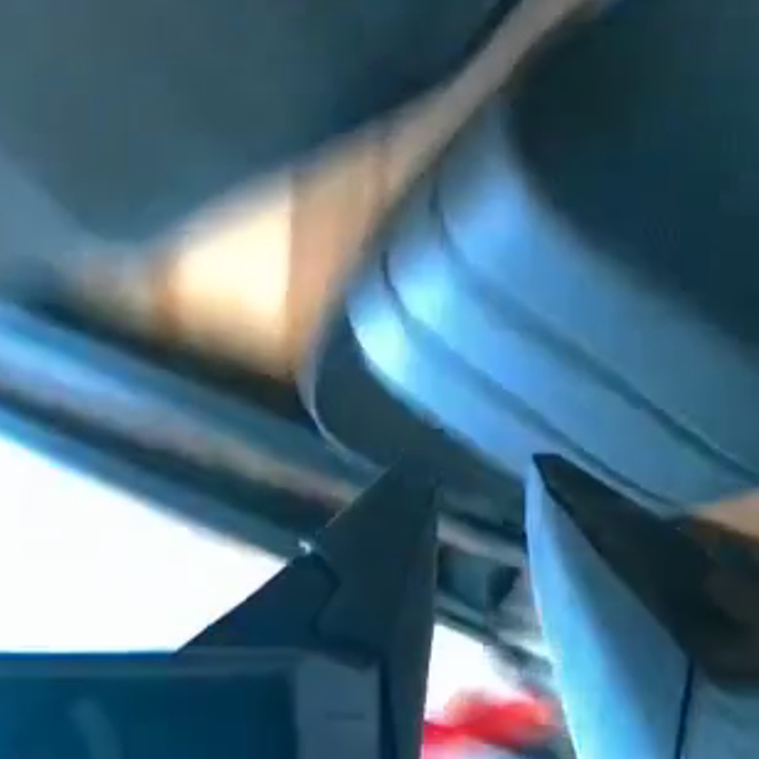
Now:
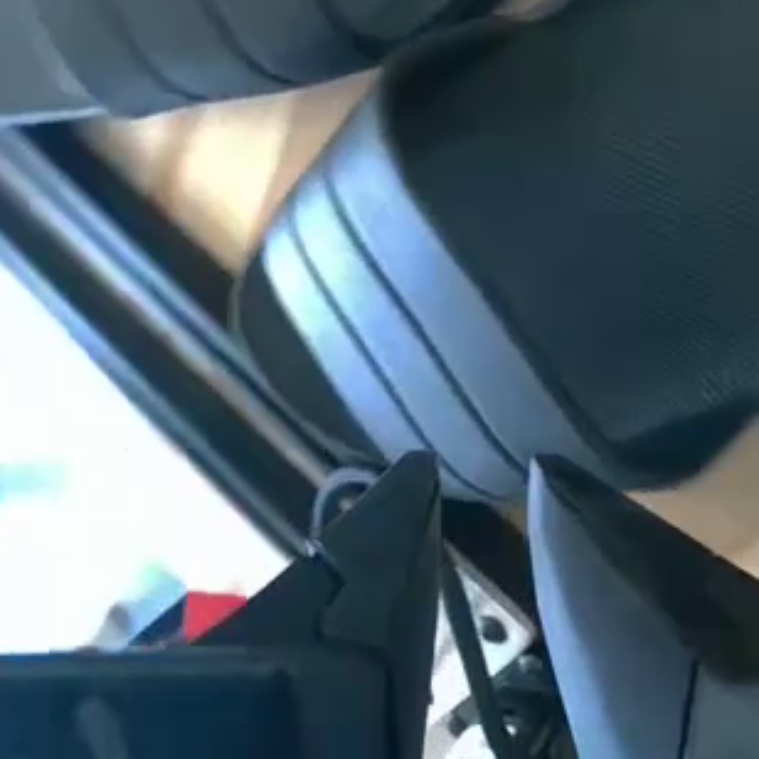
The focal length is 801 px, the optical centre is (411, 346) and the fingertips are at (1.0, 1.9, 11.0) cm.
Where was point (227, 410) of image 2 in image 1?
[311, 503]
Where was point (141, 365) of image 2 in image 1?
[187, 481]
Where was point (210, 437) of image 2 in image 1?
[294, 532]
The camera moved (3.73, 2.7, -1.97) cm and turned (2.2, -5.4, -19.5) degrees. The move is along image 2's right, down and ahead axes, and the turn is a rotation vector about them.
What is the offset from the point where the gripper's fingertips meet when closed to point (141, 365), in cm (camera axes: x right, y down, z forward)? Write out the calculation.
In image 1: (187, 481)
Lens distortion: small
Without the rotation = (187, 481) rotated by (-2.2, 5.4, 19.5) degrees = (228, 440)
Disparity in x = 228 - 141 = 87 px
Pixels from centre = 228 - 411 = -183 px
Depth = (focal length · move right - pixels from centre · move ahead) / disparity = (801 · 3.73 - (-183) · (-1.97)) / 87 = (2987.73 - 360.51) / 87 = 2627.22 / 87 = 30.2 cm
Right of the camera = (x - centre x) · depth / focal length = (141 - 411) · 30.2 / 801 = -10.2 cm
Down from the camera = (y - centre y) · depth / focal length = (365 - 346) · 30.2 / 801 = 0.7 cm
Offset = (right, down, depth) - fingertips = (-10.2, 0.7, 30.2) - (1.0, 1.9, 11.0) = (-11.2, -1.2, 19.2) cm
Between the fingers? no
